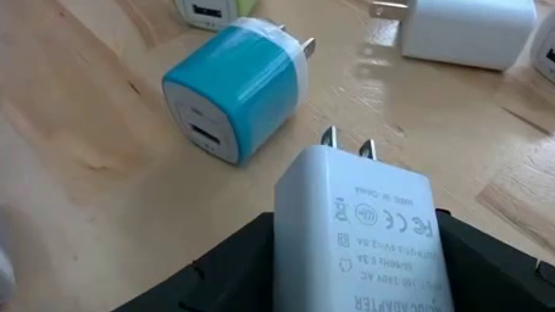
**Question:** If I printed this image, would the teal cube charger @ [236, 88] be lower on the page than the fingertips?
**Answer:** No

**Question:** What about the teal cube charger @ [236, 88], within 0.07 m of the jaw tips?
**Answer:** Yes

